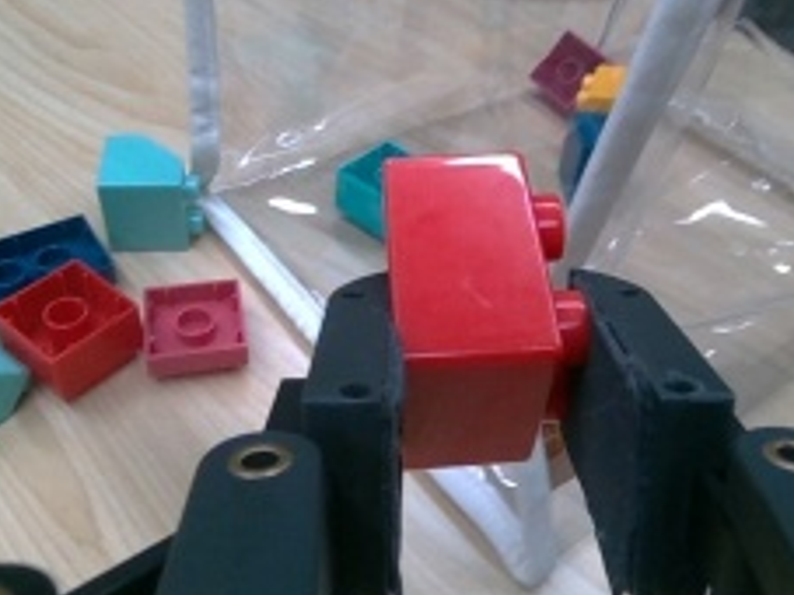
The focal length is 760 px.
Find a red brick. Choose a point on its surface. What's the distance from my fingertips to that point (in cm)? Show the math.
Where the fingertips would meet: at (482, 325), depth ≈ 11.2 cm
Red brick: at (466, 295), depth ≈ 9.5 cm
Ahead = object depth - fingertip depth = 9.5 - 11.2 = -1.7 cm
Right of the fingertips ≈ -0.3 cm
Down from the fingertips ≈ -0.5 cm
Distance = sqrt(ahead^2 + right^2 + down^2) = sqrt((-1.7)^2 + (-0.3)^2 + (-0.5)^2) = 1.8 cm
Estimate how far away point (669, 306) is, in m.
0.298
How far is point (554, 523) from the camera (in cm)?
22.4
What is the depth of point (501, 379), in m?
0.093
